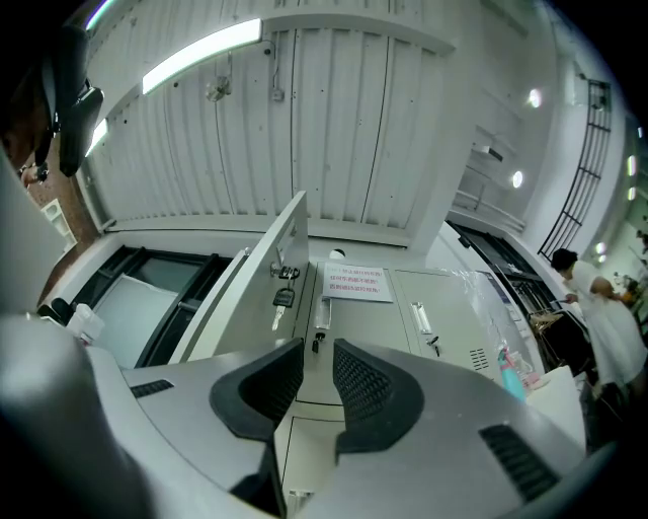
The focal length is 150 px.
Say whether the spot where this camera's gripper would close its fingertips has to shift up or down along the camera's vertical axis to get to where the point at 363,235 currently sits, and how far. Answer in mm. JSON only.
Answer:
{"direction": "up", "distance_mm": 338}

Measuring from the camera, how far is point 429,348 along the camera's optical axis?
31.6 centimetres

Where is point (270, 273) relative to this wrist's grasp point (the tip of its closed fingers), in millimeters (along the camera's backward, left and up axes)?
(-89, 59, 42)

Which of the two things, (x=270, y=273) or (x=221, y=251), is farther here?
(x=221, y=251)

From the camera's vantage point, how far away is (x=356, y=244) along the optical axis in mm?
1478

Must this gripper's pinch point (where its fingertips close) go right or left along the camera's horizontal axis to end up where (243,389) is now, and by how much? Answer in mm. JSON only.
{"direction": "left", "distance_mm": 27}

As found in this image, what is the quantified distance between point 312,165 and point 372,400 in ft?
4.917

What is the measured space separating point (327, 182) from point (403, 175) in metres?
0.703

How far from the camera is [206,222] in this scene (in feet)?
4.963

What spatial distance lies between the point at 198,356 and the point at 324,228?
1.442 metres

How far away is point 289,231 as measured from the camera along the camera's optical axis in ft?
0.867

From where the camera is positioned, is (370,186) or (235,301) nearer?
(235,301)

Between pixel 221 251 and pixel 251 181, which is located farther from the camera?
pixel 221 251

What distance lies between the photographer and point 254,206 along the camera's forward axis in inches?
59.64

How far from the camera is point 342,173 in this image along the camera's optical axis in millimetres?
1247

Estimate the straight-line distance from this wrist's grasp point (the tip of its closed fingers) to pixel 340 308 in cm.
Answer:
31.3

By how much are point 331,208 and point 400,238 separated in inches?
29.83

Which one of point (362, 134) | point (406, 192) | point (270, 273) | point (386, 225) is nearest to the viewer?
point (270, 273)

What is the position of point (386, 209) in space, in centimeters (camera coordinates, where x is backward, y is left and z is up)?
(-142.0, -65.4, 55.7)

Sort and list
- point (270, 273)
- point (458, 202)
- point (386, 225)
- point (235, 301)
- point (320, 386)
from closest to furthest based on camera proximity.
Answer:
point (235, 301) → point (270, 273) → point (320, 386) → point (386, 225) → point (458, 202)

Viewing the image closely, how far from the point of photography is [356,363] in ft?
0.264

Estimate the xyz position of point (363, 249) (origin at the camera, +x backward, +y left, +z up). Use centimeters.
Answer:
(-142.5, -40.9, 14.3)

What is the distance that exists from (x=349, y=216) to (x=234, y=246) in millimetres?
1252

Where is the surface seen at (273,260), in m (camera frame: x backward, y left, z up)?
(-0.205, 0.065, 0.007)

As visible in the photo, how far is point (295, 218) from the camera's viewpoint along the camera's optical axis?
0.288m

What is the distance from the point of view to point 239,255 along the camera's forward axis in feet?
1.805

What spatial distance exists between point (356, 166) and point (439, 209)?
817 millimetres
